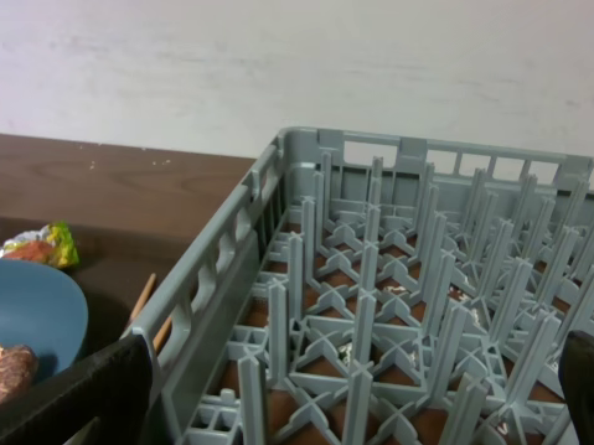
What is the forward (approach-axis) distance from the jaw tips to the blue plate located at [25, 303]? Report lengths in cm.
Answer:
16.3 centimeters.
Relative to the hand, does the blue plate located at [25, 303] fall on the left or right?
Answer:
Left.
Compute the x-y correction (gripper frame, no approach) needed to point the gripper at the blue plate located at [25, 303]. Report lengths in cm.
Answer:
Left by 23.9 centimeters, down by 10.2 centimeters.
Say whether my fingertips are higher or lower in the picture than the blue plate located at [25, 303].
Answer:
Lower.
